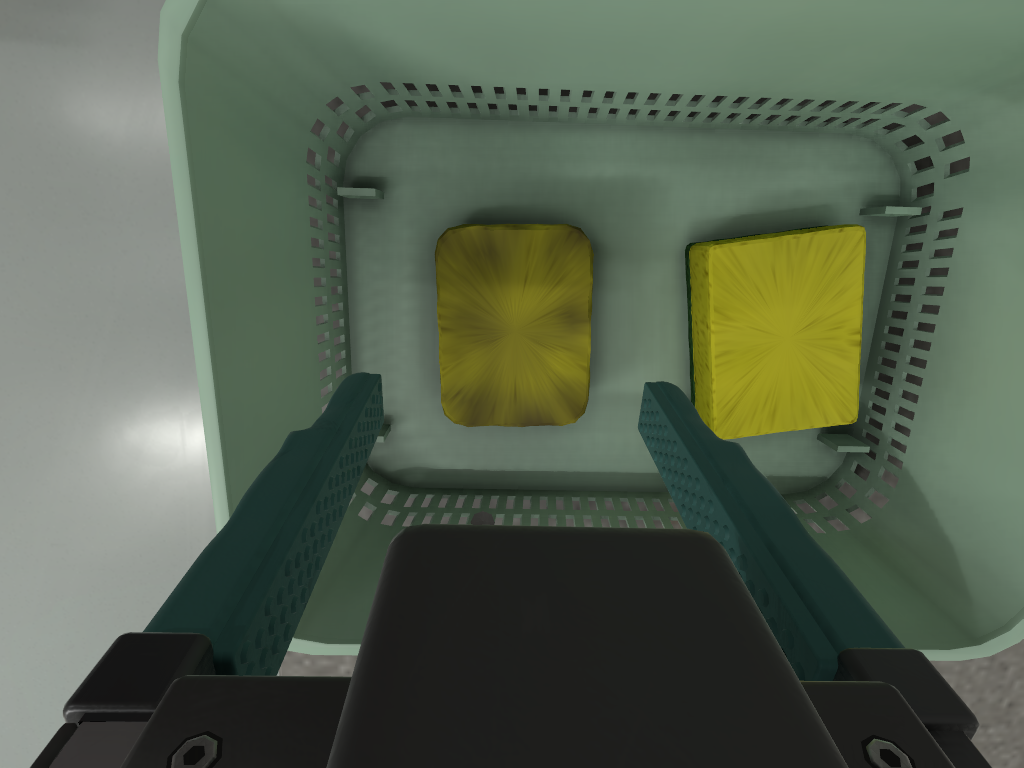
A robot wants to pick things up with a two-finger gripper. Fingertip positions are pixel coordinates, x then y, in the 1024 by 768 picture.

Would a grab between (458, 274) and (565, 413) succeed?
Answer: No

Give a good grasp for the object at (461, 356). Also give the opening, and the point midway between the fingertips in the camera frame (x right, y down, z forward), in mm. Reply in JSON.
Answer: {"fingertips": [[420, 323], [607, 323]], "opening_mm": 89, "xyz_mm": [1, -29, 253]}

